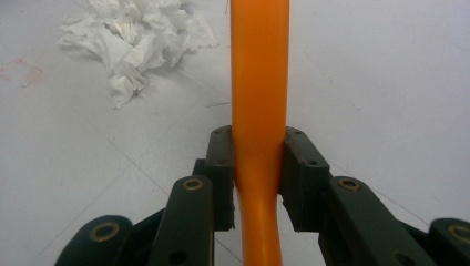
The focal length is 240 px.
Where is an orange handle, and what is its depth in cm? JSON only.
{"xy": [259, 16], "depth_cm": 8.2}
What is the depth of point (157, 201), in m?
0.171
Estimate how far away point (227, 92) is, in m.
0.214
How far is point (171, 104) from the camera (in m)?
0.211
